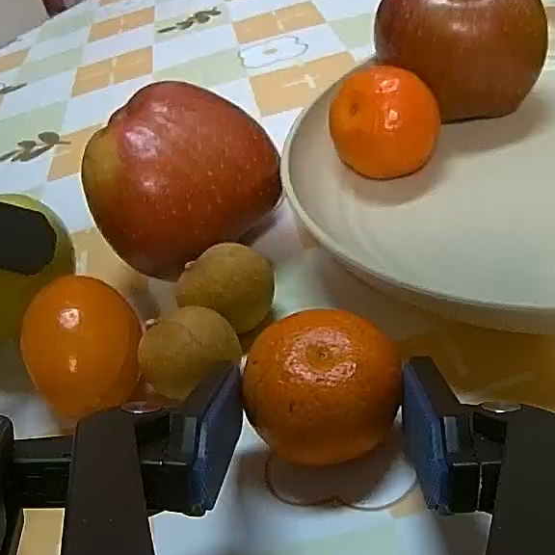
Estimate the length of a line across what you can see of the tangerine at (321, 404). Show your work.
True size ~ 3.1 cm
Edges: (321, 309), (321, 464)
Size in pixels = 464 - 309 = 155 px
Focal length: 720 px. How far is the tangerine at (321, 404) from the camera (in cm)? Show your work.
Depth = focal length * true size / size in pixels = 720 * 3.1 / 155 = 14.4 cm
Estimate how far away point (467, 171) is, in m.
0.250
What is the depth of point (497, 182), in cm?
24.0
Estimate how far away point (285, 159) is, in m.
0.236
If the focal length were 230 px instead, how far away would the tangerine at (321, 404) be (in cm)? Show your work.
Depth = focal length * true size / size in pixels = 230 * 3.1 / 155 = 4.6 cm
